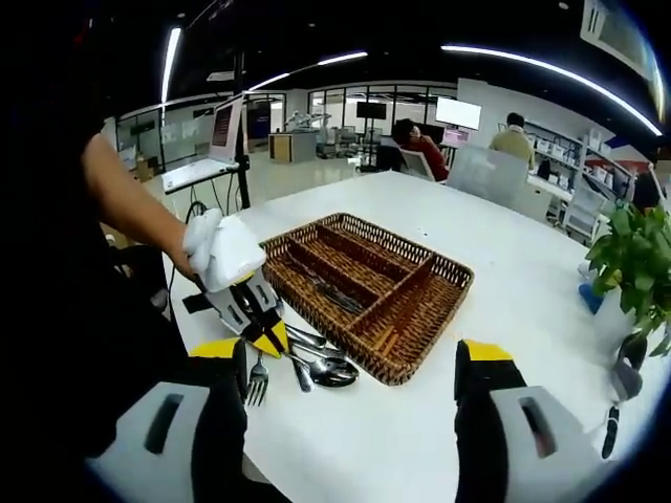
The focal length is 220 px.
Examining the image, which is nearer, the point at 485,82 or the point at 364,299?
the point at 364,299

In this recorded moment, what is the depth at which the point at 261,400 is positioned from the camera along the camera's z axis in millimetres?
200

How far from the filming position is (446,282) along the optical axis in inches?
16.18

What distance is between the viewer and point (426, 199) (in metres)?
0.885

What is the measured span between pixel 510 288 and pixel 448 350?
0.267 meters

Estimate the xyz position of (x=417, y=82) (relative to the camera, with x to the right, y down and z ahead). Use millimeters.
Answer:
(1788, -4200, 4396)

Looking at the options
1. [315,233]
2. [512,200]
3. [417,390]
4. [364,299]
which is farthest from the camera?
[512,200]

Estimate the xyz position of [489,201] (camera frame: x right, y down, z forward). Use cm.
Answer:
(74.0, -22.5, 98.5)

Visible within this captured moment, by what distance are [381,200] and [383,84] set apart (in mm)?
5887

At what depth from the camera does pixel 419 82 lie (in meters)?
4.370

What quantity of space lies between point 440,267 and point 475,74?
5.438 meters

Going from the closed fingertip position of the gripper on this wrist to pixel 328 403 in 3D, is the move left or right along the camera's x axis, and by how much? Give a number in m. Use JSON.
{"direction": "left", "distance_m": 0.035}

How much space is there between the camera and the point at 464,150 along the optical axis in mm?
1087

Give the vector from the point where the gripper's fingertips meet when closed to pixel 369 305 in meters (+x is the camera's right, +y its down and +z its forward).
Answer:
(0.021, 0.041, 0.209)

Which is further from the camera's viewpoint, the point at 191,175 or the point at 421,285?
the point at 191,175

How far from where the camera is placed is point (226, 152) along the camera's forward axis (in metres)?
0.630

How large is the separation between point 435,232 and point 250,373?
0.594 metres

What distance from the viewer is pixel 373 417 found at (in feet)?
0.644

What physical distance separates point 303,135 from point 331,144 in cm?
90.1

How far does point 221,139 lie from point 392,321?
2.647 ft

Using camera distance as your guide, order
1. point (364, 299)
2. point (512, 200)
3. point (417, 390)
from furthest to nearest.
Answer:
point (512, 200), point (364, 299), point (417, 390)

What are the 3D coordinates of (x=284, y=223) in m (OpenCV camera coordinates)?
(-0.181, -0.058, 0.607)

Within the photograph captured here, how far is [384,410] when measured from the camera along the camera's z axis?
205mm

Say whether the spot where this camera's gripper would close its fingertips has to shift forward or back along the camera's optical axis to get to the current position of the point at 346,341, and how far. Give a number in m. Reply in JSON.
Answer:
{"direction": "forward", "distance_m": 0.139}

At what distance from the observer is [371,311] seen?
30.0 cm

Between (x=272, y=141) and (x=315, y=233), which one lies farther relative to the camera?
(x=272, y=141)

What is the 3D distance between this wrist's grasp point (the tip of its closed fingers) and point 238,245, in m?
0.137
